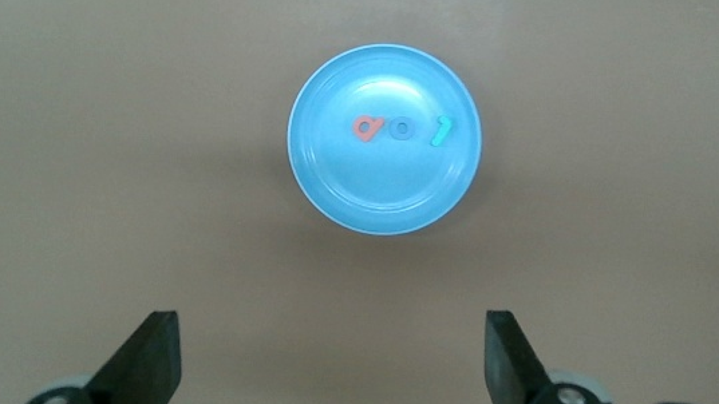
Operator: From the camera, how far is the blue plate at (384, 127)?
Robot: 54.7 centimeters.
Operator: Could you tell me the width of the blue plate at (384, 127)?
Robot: 19.7 centimeters.
